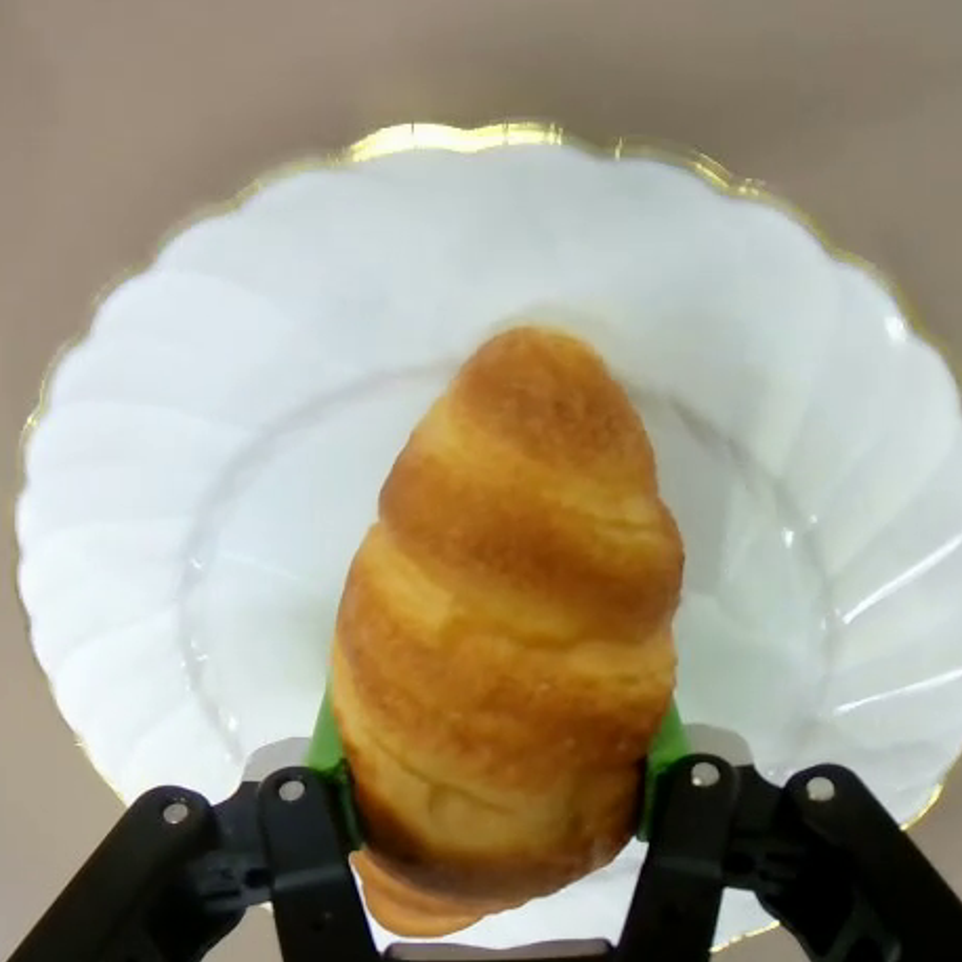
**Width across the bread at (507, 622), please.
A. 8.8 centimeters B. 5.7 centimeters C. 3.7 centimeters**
B

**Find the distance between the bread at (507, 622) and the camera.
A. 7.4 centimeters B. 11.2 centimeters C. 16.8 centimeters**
B

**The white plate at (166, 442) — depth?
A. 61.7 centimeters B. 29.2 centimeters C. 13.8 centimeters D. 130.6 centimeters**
C

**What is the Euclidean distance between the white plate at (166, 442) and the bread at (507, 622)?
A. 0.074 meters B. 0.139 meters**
A

